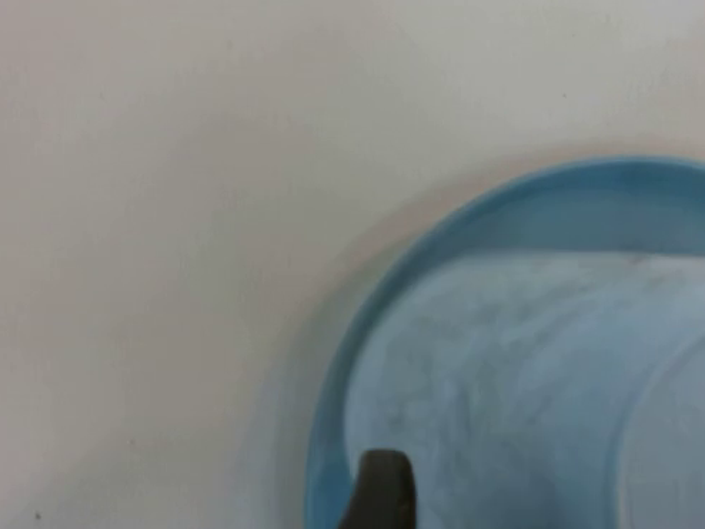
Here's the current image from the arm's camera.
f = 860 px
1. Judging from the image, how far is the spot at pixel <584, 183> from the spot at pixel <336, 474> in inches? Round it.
roughly 5 inches
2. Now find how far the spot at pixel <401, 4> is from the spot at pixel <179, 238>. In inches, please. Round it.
roughly 4 inches
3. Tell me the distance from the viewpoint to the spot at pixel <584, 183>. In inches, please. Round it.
roughly 11 inches
